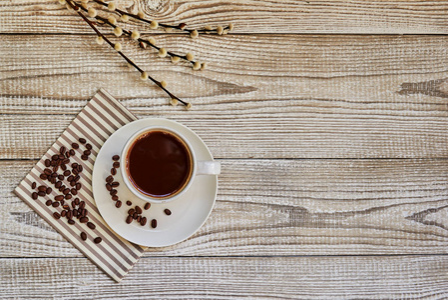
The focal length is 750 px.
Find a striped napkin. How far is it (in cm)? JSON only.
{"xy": [96, 134], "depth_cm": 92.3}
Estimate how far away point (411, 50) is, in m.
0.96
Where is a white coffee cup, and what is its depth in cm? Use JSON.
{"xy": [194, 166], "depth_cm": 86.3}
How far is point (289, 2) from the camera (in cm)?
95.0
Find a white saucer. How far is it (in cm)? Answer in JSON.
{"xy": [179, 207], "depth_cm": 90.6}
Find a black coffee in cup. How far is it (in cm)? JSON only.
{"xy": [159, 164], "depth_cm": 87.4}
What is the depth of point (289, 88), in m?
0.95
